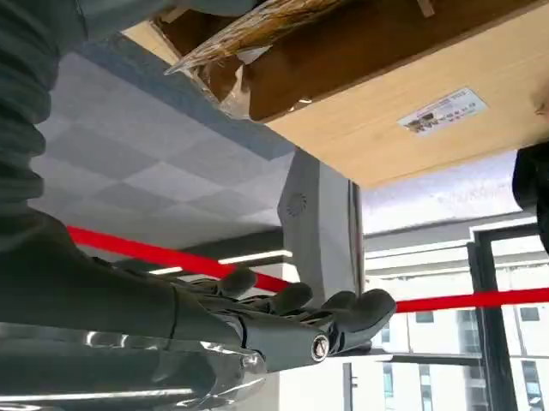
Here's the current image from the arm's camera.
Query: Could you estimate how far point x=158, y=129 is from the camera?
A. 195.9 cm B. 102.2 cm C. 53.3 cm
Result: A. 195.9 cm
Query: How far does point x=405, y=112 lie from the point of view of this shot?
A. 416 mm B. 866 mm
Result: A. 416 mm
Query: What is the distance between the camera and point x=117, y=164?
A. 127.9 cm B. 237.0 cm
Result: B. 237.0 cm
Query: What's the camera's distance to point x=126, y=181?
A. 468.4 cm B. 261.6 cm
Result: B. 261.6 cm
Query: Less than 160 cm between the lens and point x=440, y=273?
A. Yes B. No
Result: B. No
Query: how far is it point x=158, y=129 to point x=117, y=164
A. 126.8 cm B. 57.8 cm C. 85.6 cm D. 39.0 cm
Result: B. 57.8 cm
